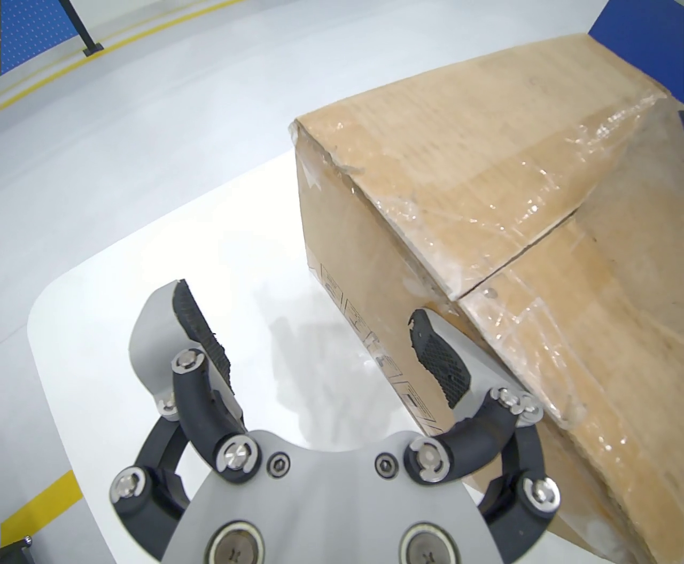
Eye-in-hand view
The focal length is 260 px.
Question: Give me the depth of the point at (191, 122). (in m)
Answer: 1.34 m

Question: Which lies at the greater depth: the point at (91, 361) or the point at (62, 166)?
Answer: the point at (62, 166)

Question: Which lies at a shorter distance from the camera: the point at (101, 117) or the point at (101, 249)?
Answer: the point at (101, 249)

